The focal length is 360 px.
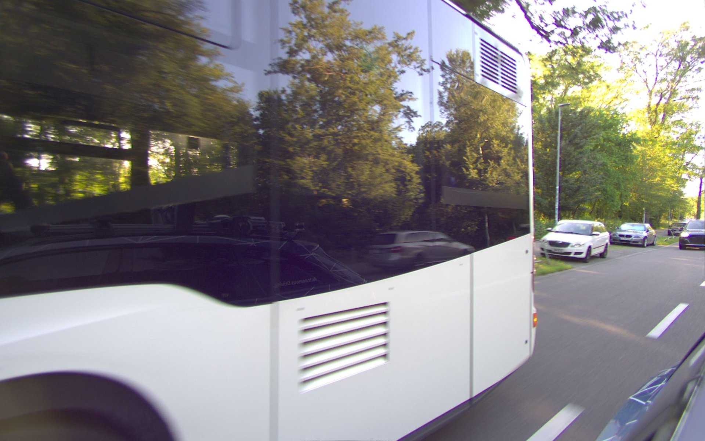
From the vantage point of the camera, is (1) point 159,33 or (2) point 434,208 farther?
(2) point 434,208

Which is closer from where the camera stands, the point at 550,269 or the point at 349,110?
the point at 349,110

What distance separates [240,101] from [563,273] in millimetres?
11361

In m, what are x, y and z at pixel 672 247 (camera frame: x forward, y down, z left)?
(19.75, 1.65, -17.57)

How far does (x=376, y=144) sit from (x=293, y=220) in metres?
0.58

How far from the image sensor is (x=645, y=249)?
18.5 meters

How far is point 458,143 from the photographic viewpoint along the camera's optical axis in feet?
7.78

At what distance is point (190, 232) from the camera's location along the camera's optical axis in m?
1.17

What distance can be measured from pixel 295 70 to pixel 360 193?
589mm

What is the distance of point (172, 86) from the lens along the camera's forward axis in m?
1.15

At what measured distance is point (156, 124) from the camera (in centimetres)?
134

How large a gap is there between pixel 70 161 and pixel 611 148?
4465cm

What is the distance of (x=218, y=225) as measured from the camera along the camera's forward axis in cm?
125

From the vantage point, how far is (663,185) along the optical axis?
145ft

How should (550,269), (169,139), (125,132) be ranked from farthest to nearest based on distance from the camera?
(550,269), (125,132), (169,139)

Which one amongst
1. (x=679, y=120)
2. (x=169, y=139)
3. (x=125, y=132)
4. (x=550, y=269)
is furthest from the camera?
(x=679, y=120)

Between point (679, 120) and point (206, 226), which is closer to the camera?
point (206, 226)

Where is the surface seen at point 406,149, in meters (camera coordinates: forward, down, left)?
(1.92, -0.34, -0.31)

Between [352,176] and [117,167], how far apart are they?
40.1 inches

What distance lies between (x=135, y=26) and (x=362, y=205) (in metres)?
1.06

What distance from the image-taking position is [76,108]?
2951 millimetres

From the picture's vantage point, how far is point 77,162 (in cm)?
304

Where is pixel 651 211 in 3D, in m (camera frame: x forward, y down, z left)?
(50.25, -0.70, -41.84)
